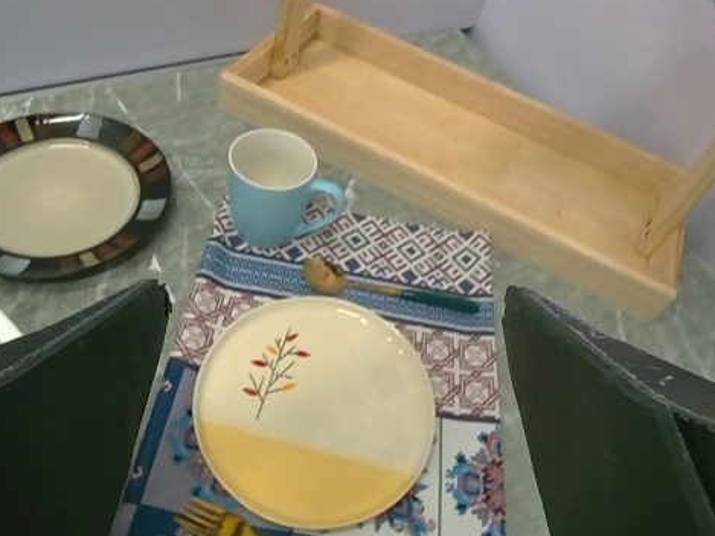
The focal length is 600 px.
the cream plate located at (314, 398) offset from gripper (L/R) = 3.3 centimetres to the left.
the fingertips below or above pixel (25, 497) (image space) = Above.
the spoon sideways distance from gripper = 3.1 centimetres to the left.
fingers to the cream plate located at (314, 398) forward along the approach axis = 13.3 centimetres.
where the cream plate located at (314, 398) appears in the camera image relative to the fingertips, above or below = Below.
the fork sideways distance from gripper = 11.1 centimetres to the left.
